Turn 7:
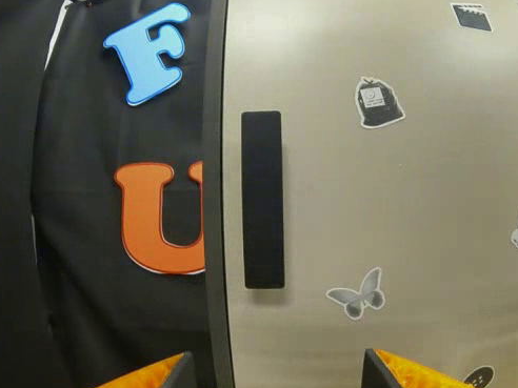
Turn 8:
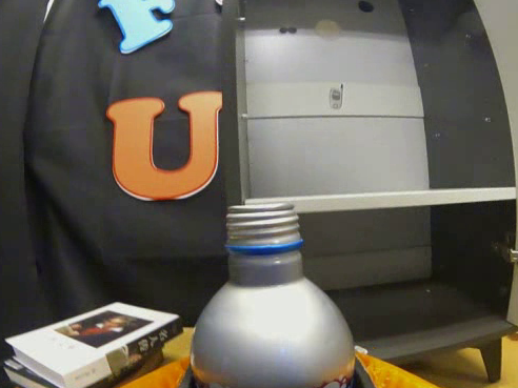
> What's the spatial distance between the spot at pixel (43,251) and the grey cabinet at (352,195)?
80.4 centimeters
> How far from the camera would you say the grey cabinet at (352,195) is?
30.7 centimeters
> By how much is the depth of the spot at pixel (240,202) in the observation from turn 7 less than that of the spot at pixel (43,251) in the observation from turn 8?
47.9 centimeters
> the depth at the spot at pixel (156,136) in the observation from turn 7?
79.2 centimeters
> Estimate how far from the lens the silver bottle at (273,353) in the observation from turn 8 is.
8.8 centimeters
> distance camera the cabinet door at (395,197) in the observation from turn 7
25.4 centimeters
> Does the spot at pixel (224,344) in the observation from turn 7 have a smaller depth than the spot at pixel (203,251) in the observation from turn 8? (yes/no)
Yes
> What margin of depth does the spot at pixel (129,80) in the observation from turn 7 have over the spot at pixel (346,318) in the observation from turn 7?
56.5 centimeters
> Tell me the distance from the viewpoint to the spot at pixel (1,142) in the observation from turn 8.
63.1 centimeters
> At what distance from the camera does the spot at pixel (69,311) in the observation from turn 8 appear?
73.8 centimeters
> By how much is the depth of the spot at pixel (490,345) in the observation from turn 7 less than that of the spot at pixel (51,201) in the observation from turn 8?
51.5 centimeters
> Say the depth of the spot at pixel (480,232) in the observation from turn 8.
40.5 centimeters
